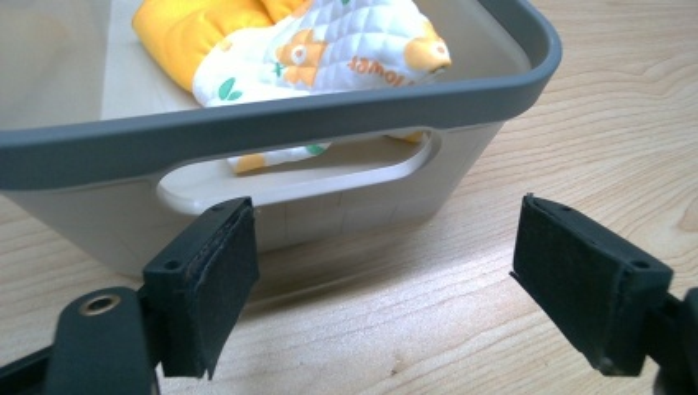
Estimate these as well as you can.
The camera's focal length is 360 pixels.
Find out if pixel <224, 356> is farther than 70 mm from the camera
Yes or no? yes
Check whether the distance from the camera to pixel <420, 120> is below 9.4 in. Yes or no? yes
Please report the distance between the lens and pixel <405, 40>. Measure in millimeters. approximately 142 mm
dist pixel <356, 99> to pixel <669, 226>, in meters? approximately 0.215 m
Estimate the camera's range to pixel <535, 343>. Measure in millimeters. approximately 153 mm
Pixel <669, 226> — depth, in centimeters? approximately 20.1 cm
